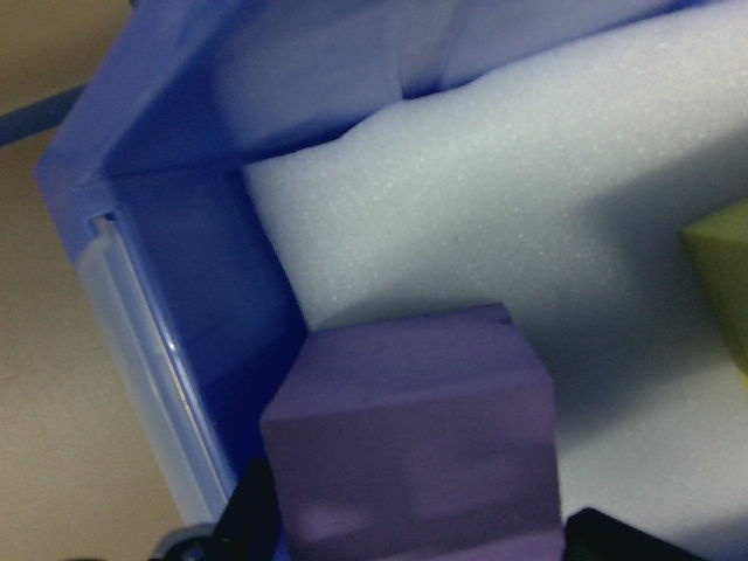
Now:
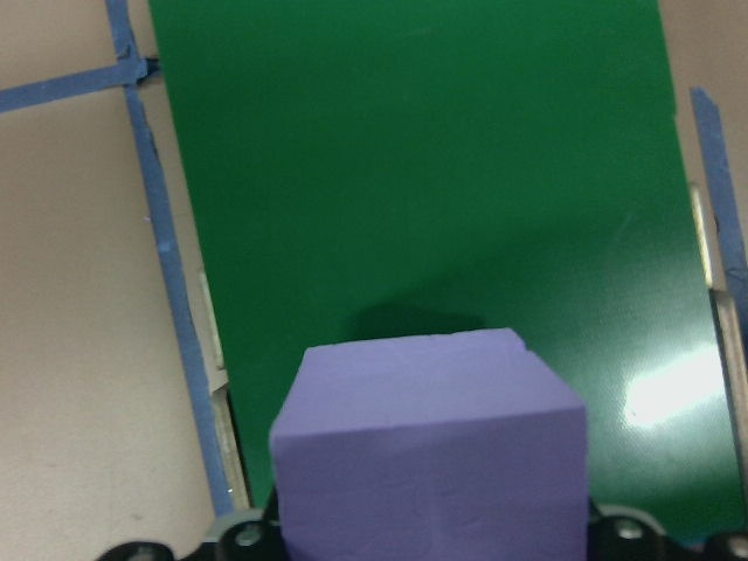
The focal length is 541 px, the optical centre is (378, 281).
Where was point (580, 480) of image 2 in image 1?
moved
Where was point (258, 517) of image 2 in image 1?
on the gripper
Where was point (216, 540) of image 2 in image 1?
on the gripper
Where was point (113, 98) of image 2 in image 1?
out of view
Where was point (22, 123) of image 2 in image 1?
out of view
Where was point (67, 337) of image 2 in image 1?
out of view
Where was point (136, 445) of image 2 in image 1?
out of view
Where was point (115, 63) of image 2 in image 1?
out of view
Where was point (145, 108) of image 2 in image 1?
out of view
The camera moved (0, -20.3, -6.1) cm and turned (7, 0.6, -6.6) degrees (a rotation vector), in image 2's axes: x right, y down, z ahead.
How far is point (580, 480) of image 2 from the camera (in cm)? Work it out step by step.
Match in image 1: it moved, so can't triangulate
Depth by eye ~ 11.0 cm
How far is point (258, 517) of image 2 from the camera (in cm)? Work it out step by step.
Match in image 1: it moves with the camera, so can't triangulate
Depth by eye ~ 12.2 cm
